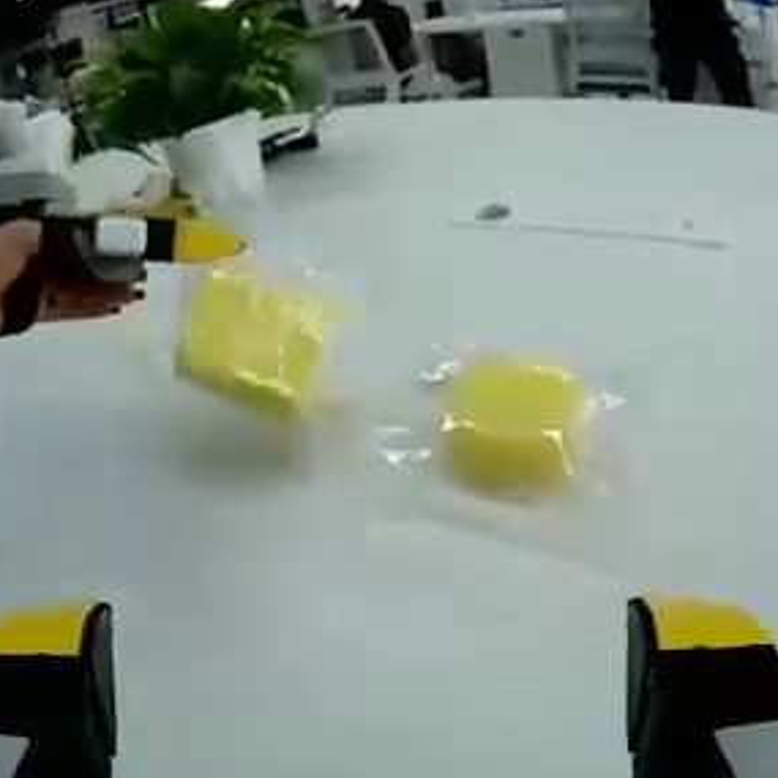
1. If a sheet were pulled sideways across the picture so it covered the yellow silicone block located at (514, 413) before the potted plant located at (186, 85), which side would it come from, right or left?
right
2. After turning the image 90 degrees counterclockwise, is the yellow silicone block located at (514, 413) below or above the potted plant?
above
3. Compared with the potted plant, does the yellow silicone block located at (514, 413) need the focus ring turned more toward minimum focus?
yes
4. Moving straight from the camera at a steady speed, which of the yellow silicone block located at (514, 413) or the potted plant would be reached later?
the potted plant
